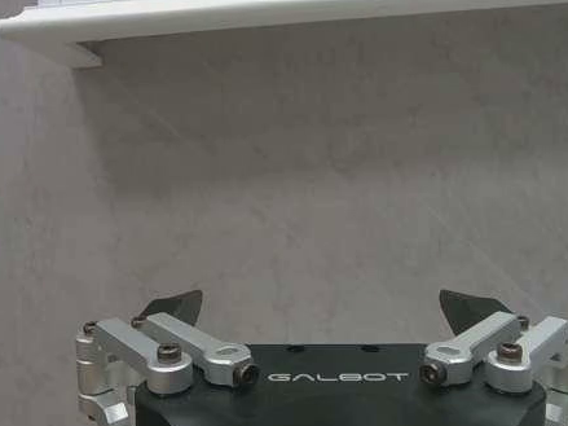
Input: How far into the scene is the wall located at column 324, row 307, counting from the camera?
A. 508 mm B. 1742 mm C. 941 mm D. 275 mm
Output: A.
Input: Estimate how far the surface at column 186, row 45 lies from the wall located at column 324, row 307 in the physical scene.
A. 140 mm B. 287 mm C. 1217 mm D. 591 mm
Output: B.
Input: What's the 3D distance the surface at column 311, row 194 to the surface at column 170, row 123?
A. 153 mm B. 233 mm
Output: A.
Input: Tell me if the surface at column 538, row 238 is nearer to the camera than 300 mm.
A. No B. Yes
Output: A.
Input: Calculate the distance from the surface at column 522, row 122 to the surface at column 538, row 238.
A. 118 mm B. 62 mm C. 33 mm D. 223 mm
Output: A.
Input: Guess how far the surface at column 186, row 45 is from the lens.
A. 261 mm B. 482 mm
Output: B.
